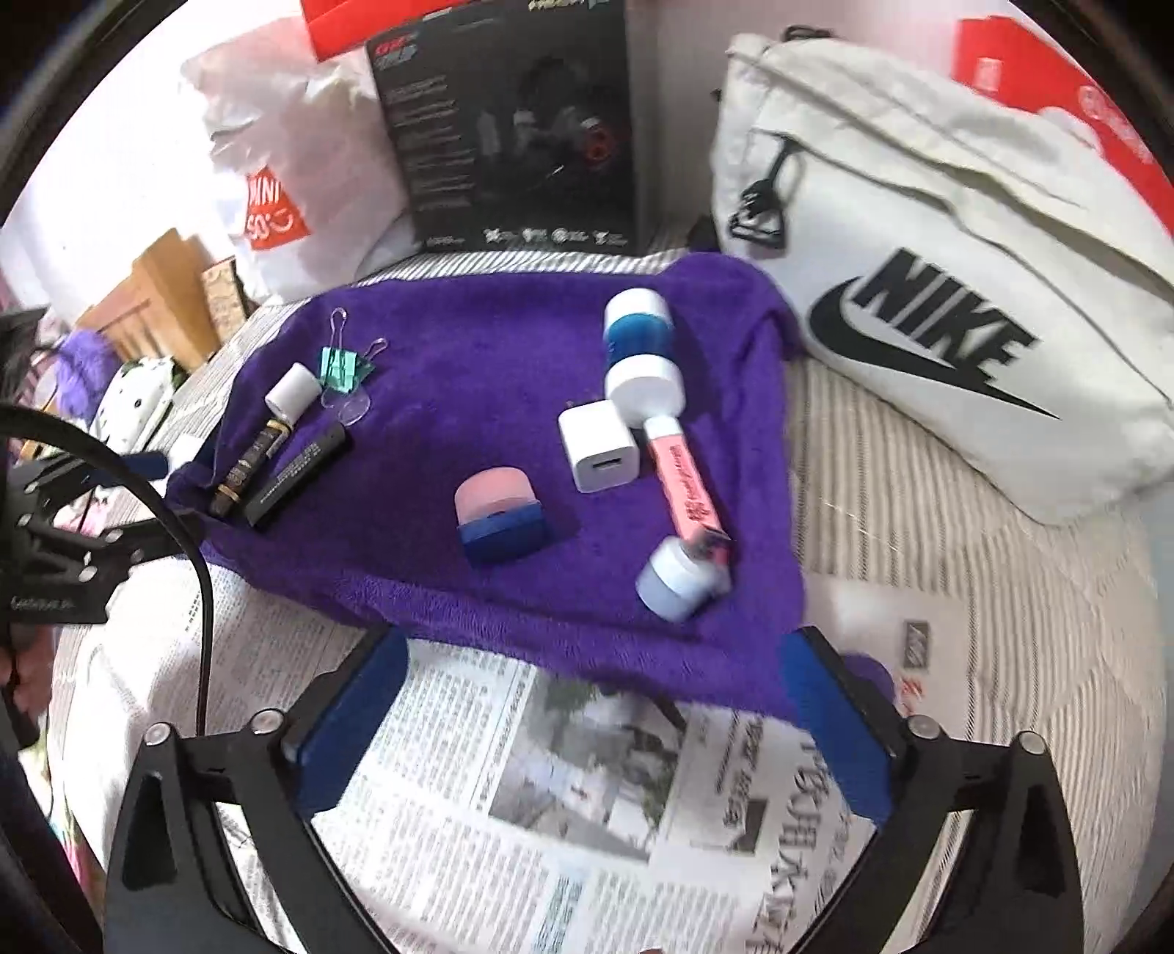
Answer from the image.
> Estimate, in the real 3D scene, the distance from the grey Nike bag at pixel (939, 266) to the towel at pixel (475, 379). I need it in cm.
Estimated: 25.4 cm.
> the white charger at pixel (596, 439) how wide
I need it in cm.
Around 2.8 cm across.
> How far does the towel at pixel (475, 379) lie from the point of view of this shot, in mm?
That's 248 mm.
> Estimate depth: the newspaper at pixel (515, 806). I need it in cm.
Close to 13.3 cm.
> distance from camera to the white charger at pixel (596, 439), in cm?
18.2 cm or so.
